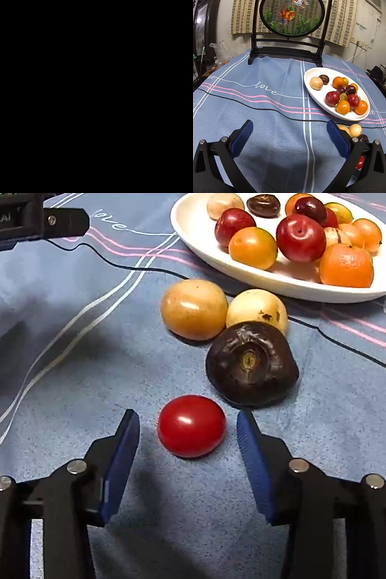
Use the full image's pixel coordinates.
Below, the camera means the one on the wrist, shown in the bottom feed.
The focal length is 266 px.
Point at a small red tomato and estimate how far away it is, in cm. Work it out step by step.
Pixel: (191, 425)
Edge pixels: (156, 426), (226, 426)
Size in the image = 226 − 156 = 70 px
True size ≈ 3.2 cm
Distance = focal length × true size / size in the image = 266 × 3.2 / 70 = 12.2 cm
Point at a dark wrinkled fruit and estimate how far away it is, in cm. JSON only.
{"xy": [251, 364], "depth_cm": 12.9}
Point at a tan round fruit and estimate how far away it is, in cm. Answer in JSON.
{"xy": [194, 309], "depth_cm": 16.3}
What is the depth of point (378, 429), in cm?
11.9
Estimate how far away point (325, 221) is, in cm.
18.6
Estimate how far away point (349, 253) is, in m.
0.16
